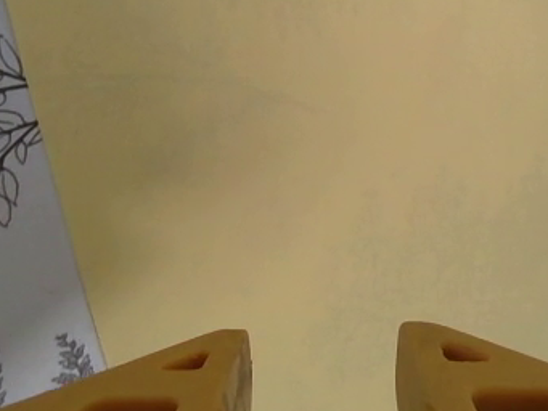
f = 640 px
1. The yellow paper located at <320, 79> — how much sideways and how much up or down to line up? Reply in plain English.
The sideways and vertical offset from the gripper's axis to the yellow paper located at <320, 79> is 0.001 meters left and 0.025 meters up.
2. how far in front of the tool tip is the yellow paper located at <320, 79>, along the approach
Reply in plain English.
To be level with the yellow paper located at <320, 79>, the gripper must still advance 0.049 meters.
